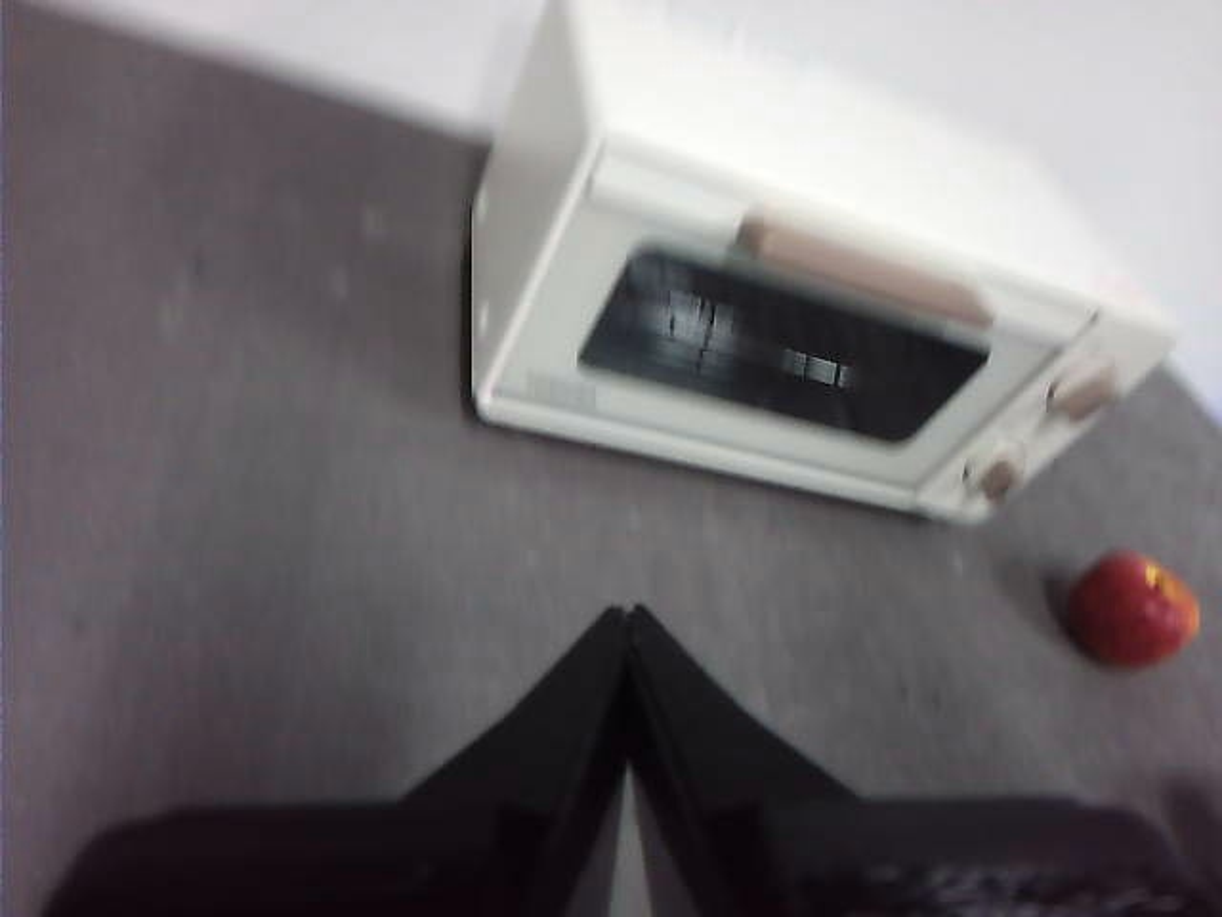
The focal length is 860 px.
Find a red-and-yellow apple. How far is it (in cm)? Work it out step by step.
Pixel: (1131, 612)
Endpoints: (1091, 653), (1170, 573)
Size in pixels = √((1170 - 1091)² + (653 - 573)²) = 112 px
True size ≈ 7.3 cm
Distance from the camera = focal length · true size / size in pixels = 860 · 7.3 / 112 = 56.1 cm
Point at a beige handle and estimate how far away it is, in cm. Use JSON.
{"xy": [919, 291], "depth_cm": 42.8}
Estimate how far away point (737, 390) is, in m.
0.488
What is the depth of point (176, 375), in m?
0.433
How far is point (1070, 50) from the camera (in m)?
0.735
